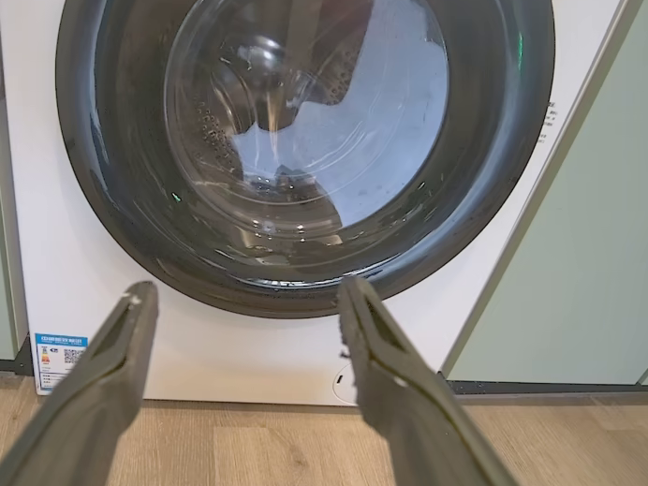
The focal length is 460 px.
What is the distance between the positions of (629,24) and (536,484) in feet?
2.19

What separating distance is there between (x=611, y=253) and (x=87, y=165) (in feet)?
2.37

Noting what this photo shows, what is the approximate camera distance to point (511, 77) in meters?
0.48

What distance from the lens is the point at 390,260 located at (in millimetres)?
567

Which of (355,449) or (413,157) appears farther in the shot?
(355,449)

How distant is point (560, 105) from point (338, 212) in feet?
0.91

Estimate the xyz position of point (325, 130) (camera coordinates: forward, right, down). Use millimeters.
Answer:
(515, 1, -126)

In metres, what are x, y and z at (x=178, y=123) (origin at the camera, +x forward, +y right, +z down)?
(0.460, -0.151, -0.125)

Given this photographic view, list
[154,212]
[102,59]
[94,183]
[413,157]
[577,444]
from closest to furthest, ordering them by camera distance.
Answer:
[102,59] < [94,183] < [154,212] < [413,157] < [577,444]

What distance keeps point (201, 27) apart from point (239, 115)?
3.86 inches

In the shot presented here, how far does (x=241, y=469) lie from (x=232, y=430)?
6.5 cm

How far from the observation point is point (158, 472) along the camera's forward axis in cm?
59.8

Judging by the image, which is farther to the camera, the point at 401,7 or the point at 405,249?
the point at 405,249

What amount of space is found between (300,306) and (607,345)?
592 mm

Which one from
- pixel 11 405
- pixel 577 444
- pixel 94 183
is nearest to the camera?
pixel 94 183

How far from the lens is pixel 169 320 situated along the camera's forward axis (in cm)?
58.1

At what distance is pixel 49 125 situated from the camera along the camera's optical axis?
1.372 ft

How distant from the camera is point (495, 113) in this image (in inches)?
19.84

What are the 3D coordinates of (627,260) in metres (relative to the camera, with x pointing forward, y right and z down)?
(0.742, 0.453, 0.026)

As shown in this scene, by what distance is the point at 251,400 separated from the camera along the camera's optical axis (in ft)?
2.31

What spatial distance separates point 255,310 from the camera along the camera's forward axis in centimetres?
55.8

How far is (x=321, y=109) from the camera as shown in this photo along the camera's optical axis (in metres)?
0.50

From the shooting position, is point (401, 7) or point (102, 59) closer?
point (102, 59)
